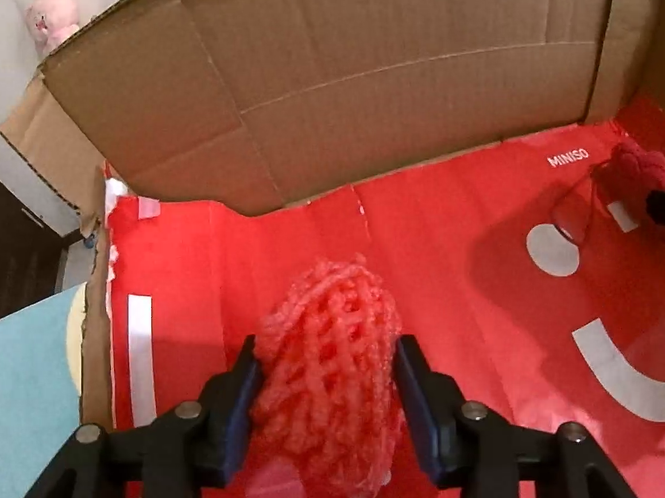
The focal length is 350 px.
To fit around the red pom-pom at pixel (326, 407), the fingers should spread 4.0 cm.
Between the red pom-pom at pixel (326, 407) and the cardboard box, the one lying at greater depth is the cardboard box.
